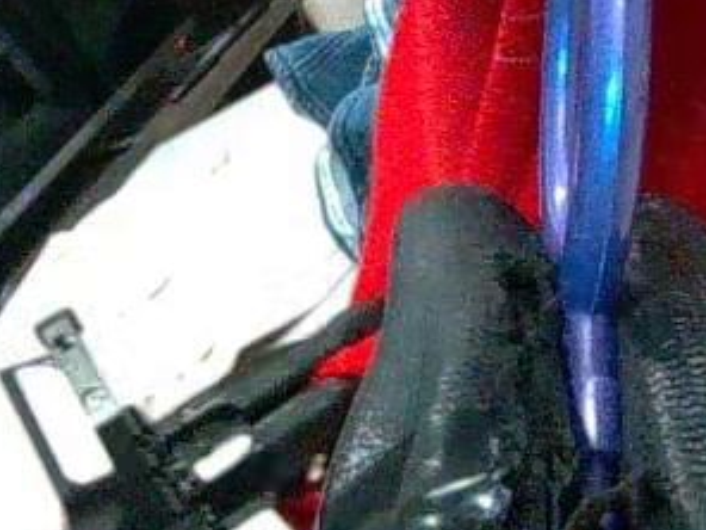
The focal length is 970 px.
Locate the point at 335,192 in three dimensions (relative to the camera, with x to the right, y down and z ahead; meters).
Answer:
(-0.009, -0.042, 0.553)

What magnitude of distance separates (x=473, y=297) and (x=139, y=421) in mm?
196

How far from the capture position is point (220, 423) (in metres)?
0.269

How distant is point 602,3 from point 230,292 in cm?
51.2

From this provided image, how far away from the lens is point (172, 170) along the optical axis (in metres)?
0.858

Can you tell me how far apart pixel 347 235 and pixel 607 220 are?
462 millimetres

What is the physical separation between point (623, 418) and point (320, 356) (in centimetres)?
20.7

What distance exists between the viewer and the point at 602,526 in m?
0.064

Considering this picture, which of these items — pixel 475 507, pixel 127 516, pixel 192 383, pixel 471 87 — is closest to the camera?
pixel 475 507

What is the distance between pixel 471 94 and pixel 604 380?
6.8 cm

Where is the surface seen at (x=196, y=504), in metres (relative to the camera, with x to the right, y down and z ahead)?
(-0.037, 0.058, 0.253)

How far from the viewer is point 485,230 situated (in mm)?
76

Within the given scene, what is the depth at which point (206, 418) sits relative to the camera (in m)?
0.267

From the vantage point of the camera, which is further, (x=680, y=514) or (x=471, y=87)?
(x=471, y=87)

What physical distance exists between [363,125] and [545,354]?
0.343m

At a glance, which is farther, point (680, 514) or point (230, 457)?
point (230, 457)

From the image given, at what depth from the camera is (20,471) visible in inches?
8.84

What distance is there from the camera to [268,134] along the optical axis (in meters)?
0.703

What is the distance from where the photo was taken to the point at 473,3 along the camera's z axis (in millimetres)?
119

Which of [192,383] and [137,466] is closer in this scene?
[137,466]

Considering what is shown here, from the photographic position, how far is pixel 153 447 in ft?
0.808

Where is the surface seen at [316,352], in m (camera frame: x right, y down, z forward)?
(-0.009, 0.023, 0.273)

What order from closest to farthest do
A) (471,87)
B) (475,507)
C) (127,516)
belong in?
1. (475,507)
2. (471,87)
3. (127,516)
